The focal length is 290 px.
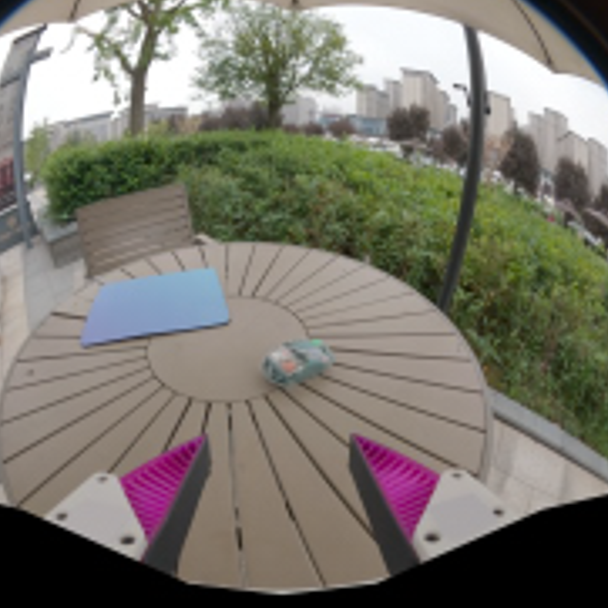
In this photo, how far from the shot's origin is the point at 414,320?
0.511m

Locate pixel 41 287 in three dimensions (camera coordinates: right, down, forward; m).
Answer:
(-2.368, -0.222, 1.862)

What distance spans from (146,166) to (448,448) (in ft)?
12.218

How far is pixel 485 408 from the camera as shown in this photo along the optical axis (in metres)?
0.340

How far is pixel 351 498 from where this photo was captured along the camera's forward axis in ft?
0.777

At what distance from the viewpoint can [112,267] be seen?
3.131 ft

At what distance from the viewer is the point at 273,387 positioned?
0.353 meters

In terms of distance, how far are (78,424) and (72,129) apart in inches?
211.19

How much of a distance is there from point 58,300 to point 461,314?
281.9 centimetres

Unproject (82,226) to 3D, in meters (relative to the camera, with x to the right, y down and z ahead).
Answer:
(-0.832, -0.319, 0.854)

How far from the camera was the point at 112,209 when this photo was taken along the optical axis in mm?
929

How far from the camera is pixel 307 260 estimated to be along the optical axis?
0.694 m

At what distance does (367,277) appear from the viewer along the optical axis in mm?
644

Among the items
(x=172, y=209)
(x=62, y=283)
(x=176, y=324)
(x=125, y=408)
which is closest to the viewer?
(x=125, y=408)

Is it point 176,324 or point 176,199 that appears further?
point 176,199

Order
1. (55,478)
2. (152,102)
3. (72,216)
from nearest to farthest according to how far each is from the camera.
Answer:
1. (55,478)
2. (72,216)
3. (152,102)

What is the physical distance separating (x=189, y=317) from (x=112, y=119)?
5.304 metres

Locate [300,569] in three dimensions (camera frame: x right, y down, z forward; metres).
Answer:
(0.003, 0.222, 0.170)

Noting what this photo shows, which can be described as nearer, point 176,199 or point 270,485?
point 270,485

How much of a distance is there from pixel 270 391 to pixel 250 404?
0.031 meters

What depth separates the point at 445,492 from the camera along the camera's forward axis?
0.083 m

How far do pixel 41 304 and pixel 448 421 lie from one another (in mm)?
2656

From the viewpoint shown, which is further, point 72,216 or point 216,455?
point 72,216
